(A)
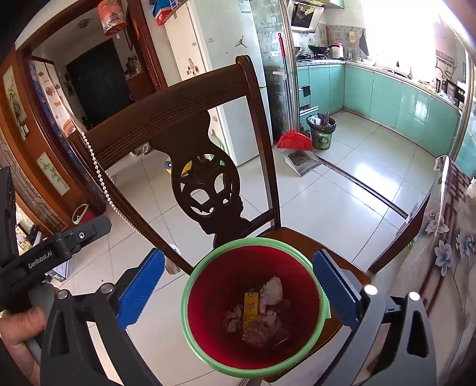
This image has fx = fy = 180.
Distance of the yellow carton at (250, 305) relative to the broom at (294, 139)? 50.8 inches.
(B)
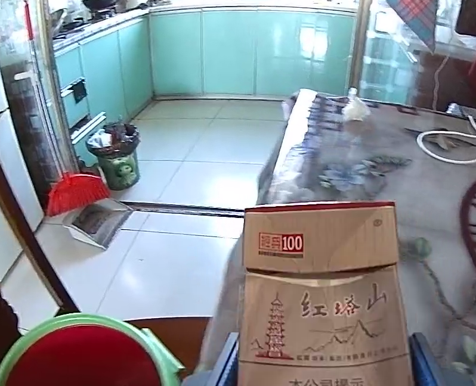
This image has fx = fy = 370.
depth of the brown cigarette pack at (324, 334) 4.0 inches.
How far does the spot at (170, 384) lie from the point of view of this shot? 12.7 inches.
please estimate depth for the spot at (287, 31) 95.1 inches.
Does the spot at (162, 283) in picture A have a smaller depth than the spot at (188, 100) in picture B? Yep.
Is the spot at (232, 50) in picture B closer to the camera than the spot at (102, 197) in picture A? Nope.
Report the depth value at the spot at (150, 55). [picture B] 106.6 inches.
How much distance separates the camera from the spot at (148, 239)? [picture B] 60.7 inches.
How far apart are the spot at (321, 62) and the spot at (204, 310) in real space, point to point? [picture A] 89.4 inches.
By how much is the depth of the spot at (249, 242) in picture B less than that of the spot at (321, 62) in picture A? 50.9 inches.
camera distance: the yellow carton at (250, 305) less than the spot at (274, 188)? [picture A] Yep.
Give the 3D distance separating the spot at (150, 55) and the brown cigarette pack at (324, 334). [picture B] 115.6 inches.
